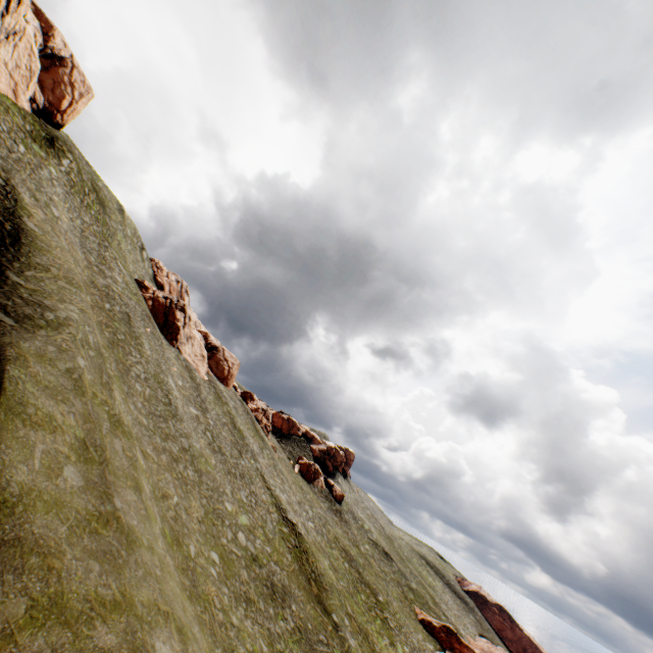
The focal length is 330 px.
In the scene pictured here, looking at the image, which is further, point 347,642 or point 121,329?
point 347,642

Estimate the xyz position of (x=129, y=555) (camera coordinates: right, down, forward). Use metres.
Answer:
(-8.56, 9.94, 14.16)

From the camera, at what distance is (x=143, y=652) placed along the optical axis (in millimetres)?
11891

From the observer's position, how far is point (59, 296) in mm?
20969

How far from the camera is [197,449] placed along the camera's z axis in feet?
112

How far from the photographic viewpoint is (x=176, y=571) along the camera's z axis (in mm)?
19922

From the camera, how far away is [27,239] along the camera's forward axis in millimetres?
23516

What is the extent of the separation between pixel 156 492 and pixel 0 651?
1506 centimetres

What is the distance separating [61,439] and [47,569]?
527 cm

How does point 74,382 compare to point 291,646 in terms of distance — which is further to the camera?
point 291,646

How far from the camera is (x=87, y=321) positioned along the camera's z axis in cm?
2119

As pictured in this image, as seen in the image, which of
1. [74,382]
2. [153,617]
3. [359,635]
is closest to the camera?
[153,617]

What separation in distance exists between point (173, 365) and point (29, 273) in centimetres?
2525

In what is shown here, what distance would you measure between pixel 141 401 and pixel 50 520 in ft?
62.5

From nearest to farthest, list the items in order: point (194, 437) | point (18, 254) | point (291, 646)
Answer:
point (18, 254)
point (291, 646)
point (194, 437)

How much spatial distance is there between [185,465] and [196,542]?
23.5ft

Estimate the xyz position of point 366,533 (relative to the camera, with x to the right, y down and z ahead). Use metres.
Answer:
(8.76, 44.93, 71.00)

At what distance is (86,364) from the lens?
18.5 m

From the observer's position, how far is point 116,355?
3019cm

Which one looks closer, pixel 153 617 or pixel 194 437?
pixel 153 617

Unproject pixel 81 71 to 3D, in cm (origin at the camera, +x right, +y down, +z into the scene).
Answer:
(-3499, -3630, 4656)

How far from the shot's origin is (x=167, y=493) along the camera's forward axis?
81.9 ft

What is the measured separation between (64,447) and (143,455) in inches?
433
